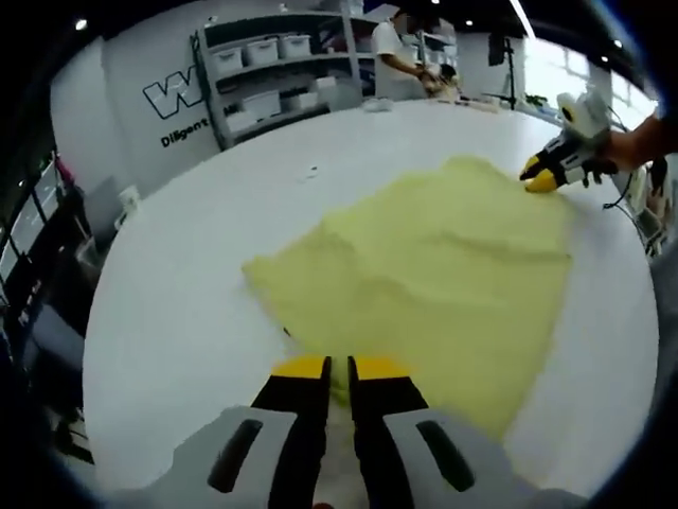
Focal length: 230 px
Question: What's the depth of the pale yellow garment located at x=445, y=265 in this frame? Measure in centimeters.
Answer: about 16.4 cm

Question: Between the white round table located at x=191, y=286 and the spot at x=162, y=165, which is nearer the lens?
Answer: the white round table located at x=191, y=286

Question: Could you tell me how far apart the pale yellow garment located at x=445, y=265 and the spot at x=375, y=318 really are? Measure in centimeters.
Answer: about 7.3 cm

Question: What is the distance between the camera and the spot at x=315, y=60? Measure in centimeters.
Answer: about 201.6 cm

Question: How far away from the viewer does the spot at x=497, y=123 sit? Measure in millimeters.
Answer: about 619 mm

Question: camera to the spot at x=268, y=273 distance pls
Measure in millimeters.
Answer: about 188 mm

